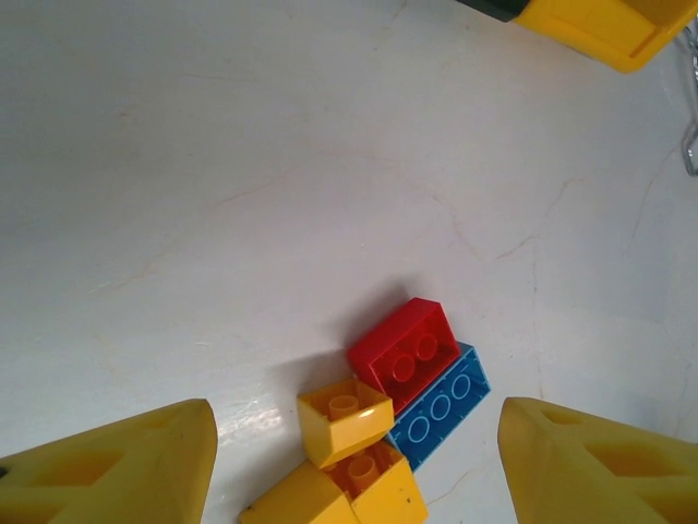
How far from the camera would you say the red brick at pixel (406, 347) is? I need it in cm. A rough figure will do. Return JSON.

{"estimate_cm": 20}

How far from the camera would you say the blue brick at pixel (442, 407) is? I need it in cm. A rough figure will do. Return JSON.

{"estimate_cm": 22}

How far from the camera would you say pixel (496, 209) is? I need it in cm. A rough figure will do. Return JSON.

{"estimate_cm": 26}

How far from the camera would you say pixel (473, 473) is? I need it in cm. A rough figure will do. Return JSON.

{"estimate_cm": 26}

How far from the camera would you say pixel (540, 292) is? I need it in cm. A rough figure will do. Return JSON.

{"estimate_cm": 28}

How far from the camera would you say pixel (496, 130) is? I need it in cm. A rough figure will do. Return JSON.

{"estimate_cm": 25}

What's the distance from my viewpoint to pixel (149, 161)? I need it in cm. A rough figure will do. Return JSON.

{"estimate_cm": 16}

